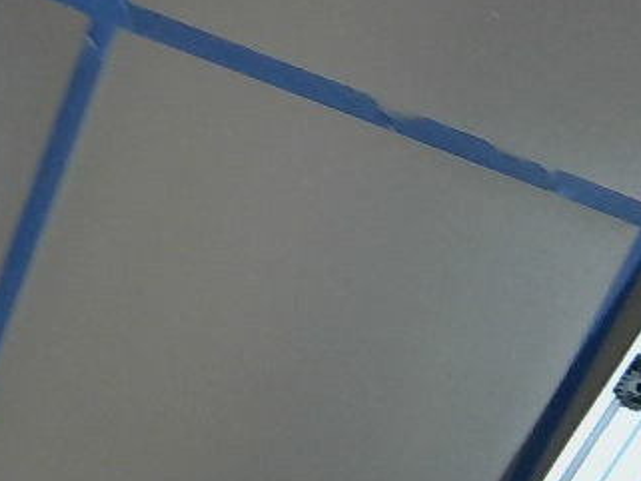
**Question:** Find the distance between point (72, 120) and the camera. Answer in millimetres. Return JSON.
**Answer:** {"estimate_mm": 331}

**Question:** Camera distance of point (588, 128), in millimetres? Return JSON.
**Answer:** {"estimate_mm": 357}

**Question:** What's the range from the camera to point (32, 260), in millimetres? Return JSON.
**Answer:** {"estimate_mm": 346}

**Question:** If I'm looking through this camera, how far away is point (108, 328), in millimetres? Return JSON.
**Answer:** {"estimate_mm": 359}

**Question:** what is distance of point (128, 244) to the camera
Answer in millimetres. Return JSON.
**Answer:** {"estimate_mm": 349}

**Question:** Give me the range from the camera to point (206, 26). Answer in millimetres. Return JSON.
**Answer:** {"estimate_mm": 327}

